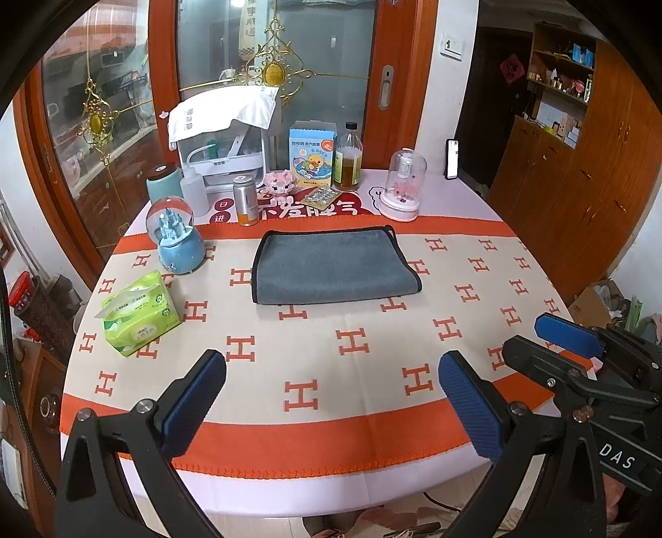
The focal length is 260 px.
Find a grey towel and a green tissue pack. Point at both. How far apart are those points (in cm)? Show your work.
Grey towel: at (311, 267), depth ≈ 47.3 cm
Green tissue pack: at (141, 313), depth ≈ 32.0 cm
Difference across the image ≈ 27.3 cm
Depth difference = 47.3 − 32.0 = 15.3 cm
Straight-line distance = √(difference across the image² + depth difference²) = √(27.3² + 15.3²) = 31.3 cm
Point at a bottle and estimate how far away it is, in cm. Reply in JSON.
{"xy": [350, 148], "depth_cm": 61.4}
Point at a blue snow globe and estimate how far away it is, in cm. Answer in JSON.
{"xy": [169, 221], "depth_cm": 39.2}
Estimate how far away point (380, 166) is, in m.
0.856
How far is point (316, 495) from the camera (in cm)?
23.3
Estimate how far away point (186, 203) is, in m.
0.401
